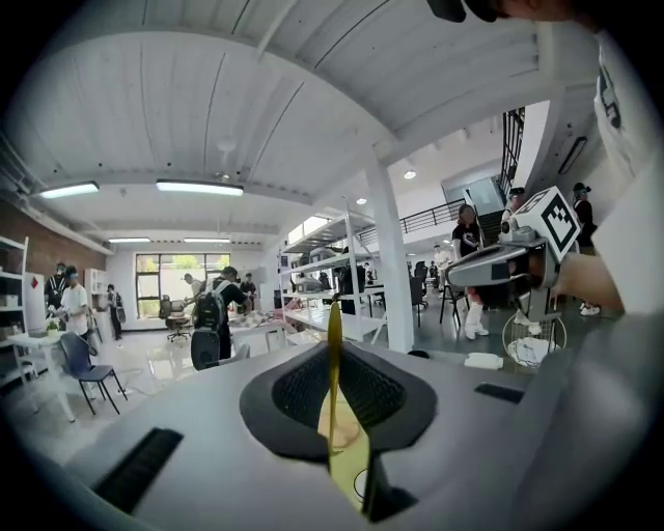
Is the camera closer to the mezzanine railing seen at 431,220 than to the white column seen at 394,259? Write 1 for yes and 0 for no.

0

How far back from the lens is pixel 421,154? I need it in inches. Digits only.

201

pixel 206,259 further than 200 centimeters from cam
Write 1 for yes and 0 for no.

1

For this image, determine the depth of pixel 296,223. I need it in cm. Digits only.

376

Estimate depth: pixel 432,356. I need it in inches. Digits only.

57

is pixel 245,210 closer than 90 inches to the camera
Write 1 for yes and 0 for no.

0

